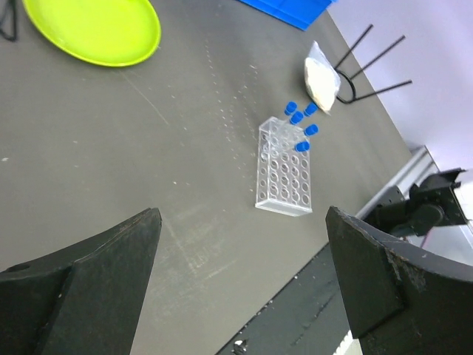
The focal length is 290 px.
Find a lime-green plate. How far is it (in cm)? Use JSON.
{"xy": [104, 32], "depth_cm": 36.2}
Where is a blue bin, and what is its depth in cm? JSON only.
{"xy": [299, 14], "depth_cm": 56.0}
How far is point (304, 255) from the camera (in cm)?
42.4
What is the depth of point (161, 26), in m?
0.418
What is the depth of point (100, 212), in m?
0.304
